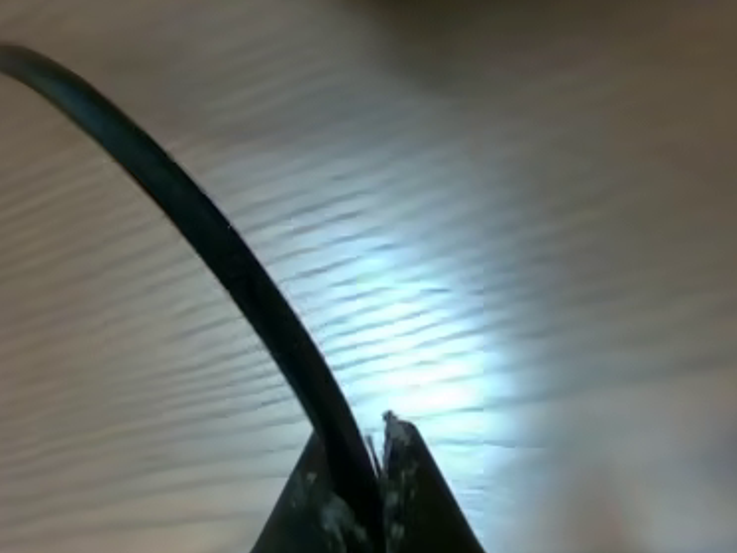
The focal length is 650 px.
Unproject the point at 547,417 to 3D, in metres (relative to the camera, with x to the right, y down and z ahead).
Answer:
(0.050, 0.039, 0.183)

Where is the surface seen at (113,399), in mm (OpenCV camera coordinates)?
(-77, 37, 193)

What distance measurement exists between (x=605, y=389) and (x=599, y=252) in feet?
0.136

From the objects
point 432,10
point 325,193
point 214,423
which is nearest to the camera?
point 432,10

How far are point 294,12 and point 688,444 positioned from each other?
15.5 cm

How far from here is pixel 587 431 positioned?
184 millimetres

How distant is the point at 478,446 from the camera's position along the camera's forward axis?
0.621ft

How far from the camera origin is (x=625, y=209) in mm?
154

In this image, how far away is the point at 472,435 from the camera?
18.7 cm

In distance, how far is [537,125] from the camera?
0.147 metres

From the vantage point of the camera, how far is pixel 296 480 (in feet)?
0.262

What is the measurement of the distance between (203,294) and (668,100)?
124 mm

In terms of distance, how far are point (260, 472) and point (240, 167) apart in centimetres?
9.9

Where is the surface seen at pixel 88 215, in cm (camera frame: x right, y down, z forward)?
(-7.4, -1.6, 16.7)

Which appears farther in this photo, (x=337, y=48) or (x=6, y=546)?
(x=6, y=546)

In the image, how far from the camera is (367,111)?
0.488ft

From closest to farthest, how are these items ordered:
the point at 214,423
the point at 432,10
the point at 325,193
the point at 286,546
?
the point at 286,546 < the point at 432,10 < the point at 325,193 < the point at 214,423

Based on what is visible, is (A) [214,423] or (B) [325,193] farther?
(A) [214,423]

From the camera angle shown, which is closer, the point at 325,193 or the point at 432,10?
the point at 432,10

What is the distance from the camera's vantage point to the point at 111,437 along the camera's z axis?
200 mm

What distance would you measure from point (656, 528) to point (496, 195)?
11.9 cm

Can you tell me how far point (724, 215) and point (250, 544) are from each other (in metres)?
0.173

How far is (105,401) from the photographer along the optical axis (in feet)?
0.636
